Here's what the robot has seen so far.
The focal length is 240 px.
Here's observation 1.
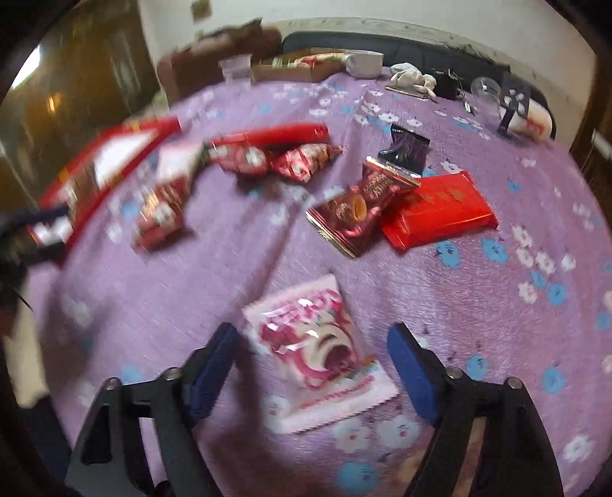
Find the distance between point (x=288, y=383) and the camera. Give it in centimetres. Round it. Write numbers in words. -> Eleven centimetres.
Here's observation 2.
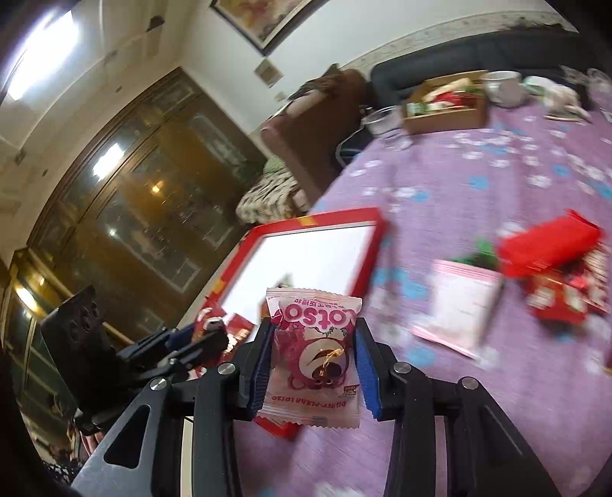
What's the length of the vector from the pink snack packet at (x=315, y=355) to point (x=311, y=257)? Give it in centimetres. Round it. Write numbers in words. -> Twenty-three centimetres.
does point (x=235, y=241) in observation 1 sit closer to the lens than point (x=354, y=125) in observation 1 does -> Yep.
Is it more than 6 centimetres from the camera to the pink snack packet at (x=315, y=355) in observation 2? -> Yep.
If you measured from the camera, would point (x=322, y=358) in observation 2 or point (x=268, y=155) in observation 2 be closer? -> Point (x=322, y=358) in observation 2.
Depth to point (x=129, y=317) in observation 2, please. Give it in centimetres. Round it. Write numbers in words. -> Two hundred thirty-five centimetres.
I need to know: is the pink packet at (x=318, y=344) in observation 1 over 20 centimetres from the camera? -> Nope.
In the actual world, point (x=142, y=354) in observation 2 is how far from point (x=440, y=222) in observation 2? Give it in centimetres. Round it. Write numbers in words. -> Thirty-four centimetres.
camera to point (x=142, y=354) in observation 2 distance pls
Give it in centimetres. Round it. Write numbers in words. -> Seventeen centimetres.
